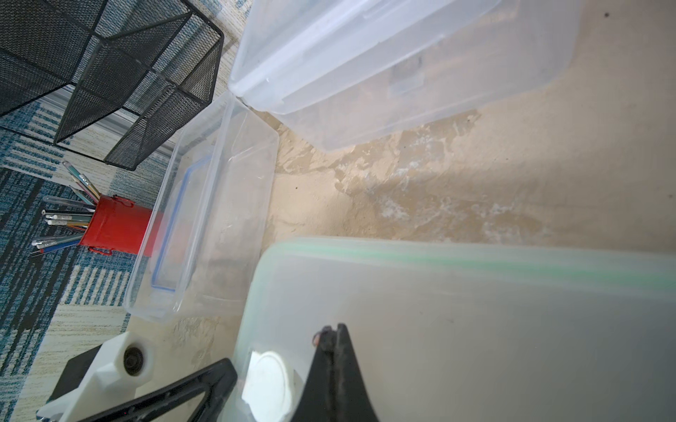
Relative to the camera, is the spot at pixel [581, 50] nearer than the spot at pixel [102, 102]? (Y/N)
Y

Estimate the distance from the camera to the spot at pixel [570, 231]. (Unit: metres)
0.130m from the camera.

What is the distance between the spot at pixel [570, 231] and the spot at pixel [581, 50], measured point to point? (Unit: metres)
Straight line: 0.112m.

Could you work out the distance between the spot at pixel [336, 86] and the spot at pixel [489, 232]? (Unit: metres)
~0.134m

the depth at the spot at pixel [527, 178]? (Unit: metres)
It's 0.149m away.

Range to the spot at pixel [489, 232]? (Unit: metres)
Its depth is about 0.154m.

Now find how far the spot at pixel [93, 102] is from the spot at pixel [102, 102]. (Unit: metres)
They're about 0.016m apart.

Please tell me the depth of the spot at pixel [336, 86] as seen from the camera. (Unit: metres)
The camera is 0.160m from the spot at pixel [336, 86].

